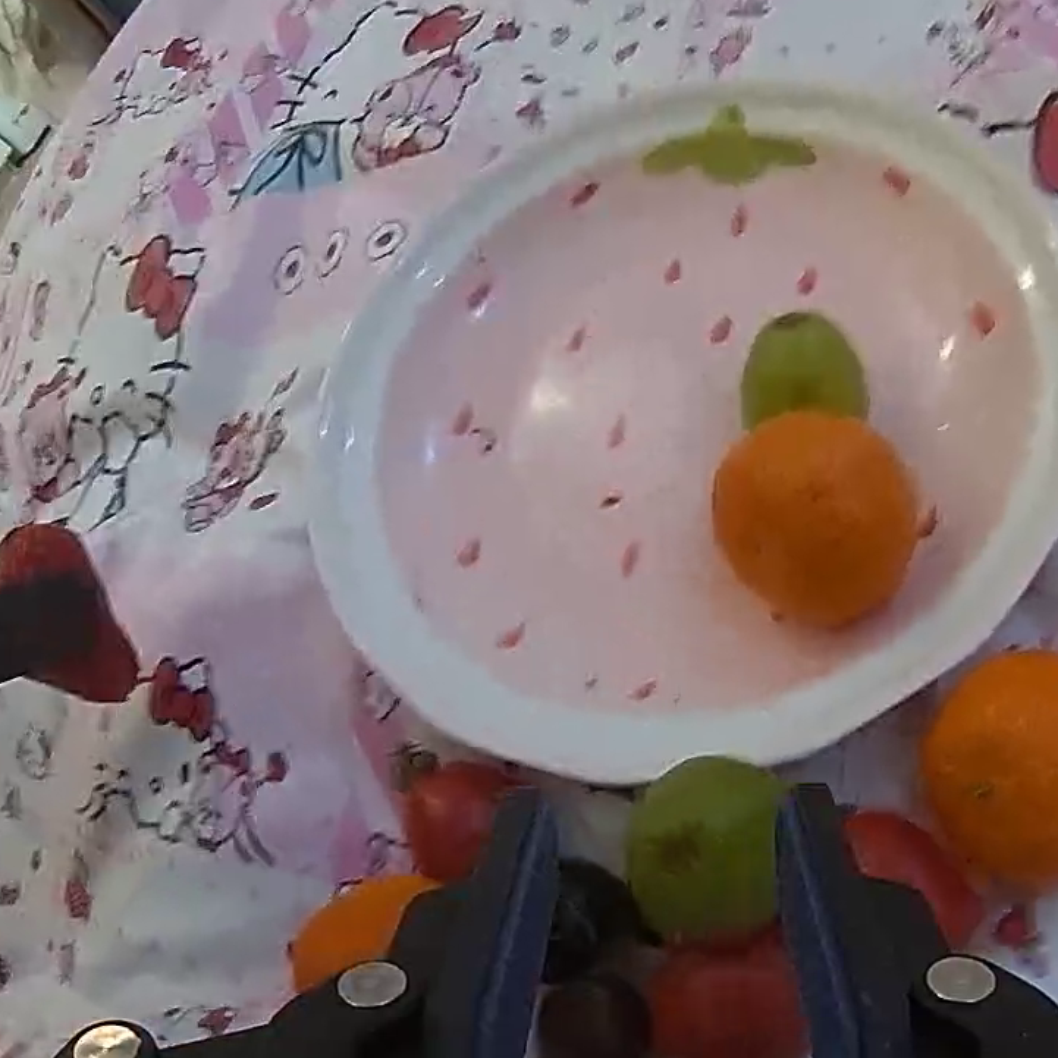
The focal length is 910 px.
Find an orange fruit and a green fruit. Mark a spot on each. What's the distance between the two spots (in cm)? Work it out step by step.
Orange fruit: at (813, 505), depth ~ 17.2 cm
Green fruit: at (804, 366), depth ~ 19.2 cm
Difference in the image plane ~ 3.2 cm
Depth difference = 19.2 - 17.2 = 2.0 cm
Distance = sqrt(difference in the image plane**2 + depth difference**2) = sqrt(3.2**2 + 2.0**2) = 3.8 cm
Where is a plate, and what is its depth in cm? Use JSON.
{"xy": [527, 405], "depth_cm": 24.8}
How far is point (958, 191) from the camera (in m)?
0.207
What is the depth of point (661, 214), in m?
0.253
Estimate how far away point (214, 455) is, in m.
0.283
